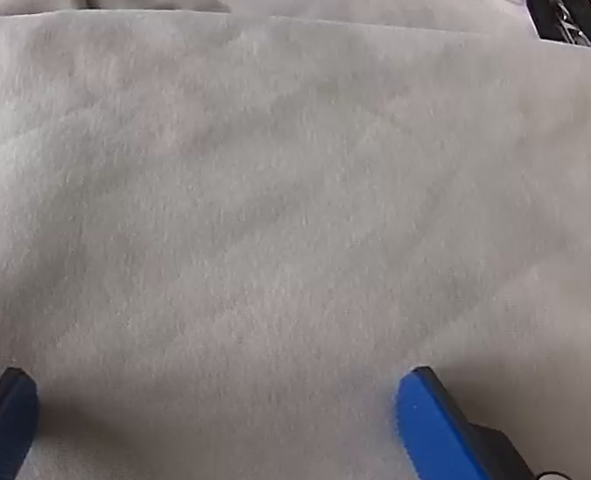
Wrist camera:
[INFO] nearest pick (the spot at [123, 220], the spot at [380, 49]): the spot at [123, 220]
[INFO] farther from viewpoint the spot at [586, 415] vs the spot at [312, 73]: the spot at [312, 73]
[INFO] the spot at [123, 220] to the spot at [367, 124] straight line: 7.4cm
